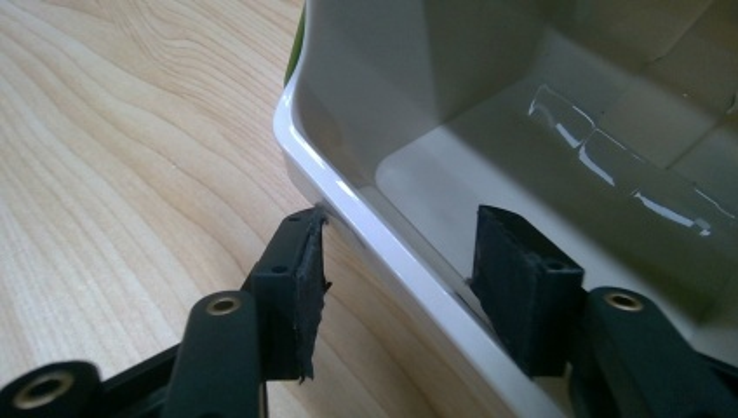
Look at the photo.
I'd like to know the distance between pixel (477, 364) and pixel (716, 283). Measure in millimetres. 139 mm
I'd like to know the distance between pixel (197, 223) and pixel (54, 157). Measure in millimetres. 77 mm
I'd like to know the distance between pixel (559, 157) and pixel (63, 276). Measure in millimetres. 214 mm
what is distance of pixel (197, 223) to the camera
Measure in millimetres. 155 mm
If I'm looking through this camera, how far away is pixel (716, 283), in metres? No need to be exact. 0.14 m
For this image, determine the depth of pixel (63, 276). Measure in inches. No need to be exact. 6 in
